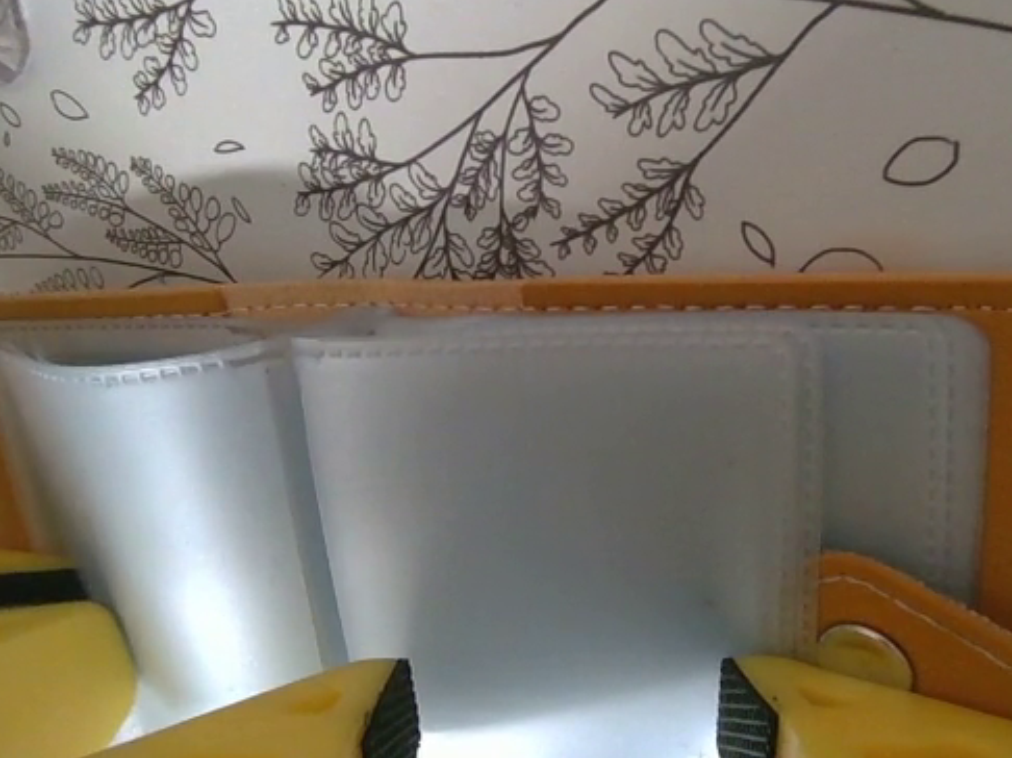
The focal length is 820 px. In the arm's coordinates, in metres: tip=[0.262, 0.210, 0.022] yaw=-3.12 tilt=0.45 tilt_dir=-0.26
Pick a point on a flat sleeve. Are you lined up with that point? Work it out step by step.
Flat sleeve: at (559, 488)
Going straight down, the gripper lands at: (581, 681)
Offset right in the picture ≈ -0.002 m
Offset up in the picture ≈ 0.025 m
Picture right, in the arm's axes = (cos(yaw), sin(yaw)) = (cos(-3.12), sin(-3.12)) = (-1.000, -0.022)
Picture up, in the arm's axes = (-sin(yaw), cos(yaw)) = (0.022, -1.000)
Move = offset right × picture right + offset up × picture up = -0.002 × (-1.000, -0.022) + 0.025 × (0.022, -1.000) = (0.003, -0.025) m
Target = tip + move = (0.262, 0.210) + (0.003, -0.025) = (0.265, 0.185) m
Length of the move = √(0.003² + (-0.025)²) = 0.025 m
Lined up (within 0.02 m)? 0.025 ≥ 0.02, so no
